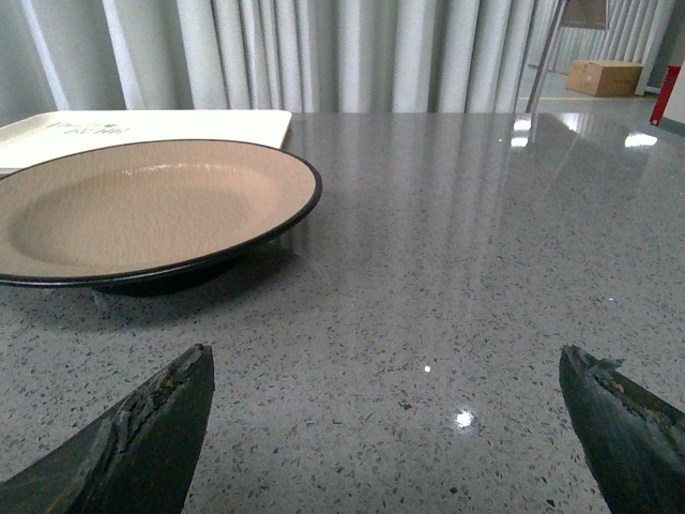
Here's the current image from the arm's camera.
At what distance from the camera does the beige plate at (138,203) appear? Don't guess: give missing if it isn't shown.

32.8 cm

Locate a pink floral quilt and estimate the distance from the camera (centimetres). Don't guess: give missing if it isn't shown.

missing

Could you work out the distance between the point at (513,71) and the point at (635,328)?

57.7 cm

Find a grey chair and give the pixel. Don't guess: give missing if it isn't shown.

missing

